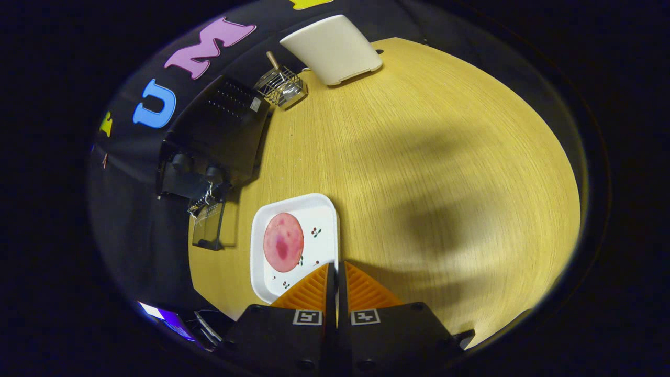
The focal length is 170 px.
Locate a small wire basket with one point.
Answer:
(281, 86)

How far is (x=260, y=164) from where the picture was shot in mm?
309

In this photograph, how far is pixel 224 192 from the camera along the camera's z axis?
0.961 ft

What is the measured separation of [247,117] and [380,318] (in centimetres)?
39.7

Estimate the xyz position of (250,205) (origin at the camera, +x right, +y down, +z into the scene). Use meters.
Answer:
(-0.167, 0.022, 0.293)

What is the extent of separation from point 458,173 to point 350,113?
0.567ft

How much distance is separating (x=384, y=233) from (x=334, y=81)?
0.961ft

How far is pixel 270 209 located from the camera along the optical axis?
0.736ft

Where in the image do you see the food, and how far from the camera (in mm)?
[283,242], 209 mm

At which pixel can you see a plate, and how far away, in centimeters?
(324, 209), 19.4 centimeters

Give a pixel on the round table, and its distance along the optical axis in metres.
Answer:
(419, 173), 0.157 metres

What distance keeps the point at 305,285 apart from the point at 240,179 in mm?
258

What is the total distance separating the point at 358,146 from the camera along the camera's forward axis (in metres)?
0.201

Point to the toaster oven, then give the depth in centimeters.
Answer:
[217,133], 21.6 centimeters

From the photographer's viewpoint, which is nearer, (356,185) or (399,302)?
(399,302)

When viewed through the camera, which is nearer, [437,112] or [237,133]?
[437,112]

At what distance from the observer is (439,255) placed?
0.416 feet

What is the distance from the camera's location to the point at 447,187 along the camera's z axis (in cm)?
13.9

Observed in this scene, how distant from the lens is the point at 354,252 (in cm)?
17.0

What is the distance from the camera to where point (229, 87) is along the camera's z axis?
235 mm

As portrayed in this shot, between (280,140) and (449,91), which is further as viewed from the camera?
(280,140)

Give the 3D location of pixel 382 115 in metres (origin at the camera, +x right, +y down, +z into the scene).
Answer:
(0.055, -0.117, 0.194)
